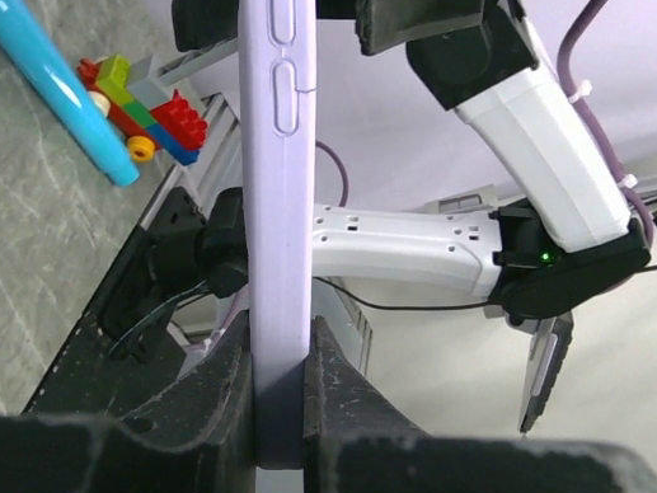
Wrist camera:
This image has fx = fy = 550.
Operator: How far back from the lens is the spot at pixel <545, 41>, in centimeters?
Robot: about 66.3 centimeters
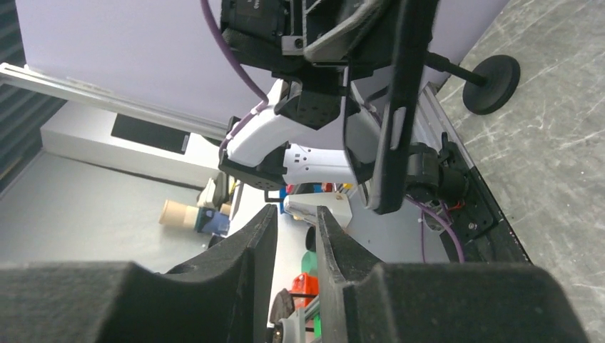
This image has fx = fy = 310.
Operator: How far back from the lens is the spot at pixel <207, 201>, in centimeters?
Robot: about 310.7 centimeters
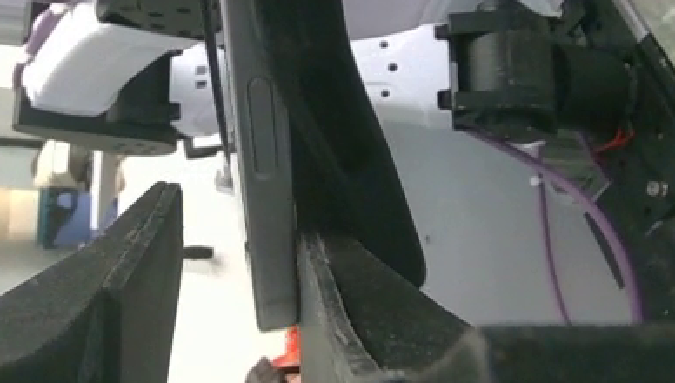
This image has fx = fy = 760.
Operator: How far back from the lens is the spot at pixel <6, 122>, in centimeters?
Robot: about 321.5 centimeters
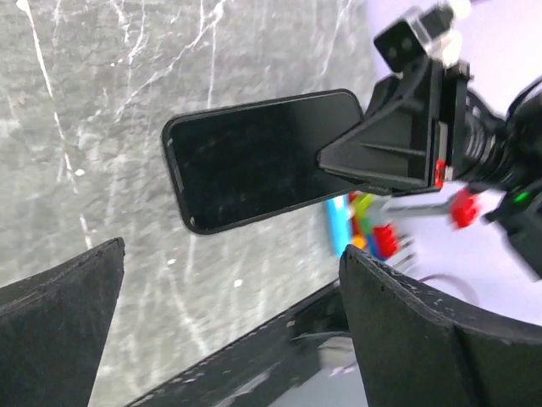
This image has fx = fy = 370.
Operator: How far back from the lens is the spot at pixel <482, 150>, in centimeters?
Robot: about 29.6 centimeters
